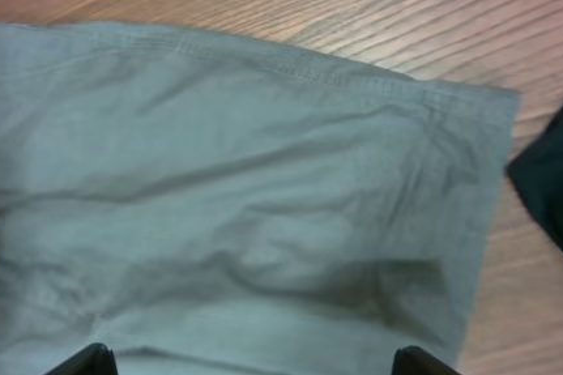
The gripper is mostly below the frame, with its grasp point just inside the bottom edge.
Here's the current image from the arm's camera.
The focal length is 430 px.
- Looking at the image, how far left or right of the fingertips is the grey cloth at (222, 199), in mm? Tell me briefly.
- Close to 28 mm to the left.
- How far to go forward till I'm level with the grey cloth, in mm? Tell me briefly.
- Estimated 269 mm.
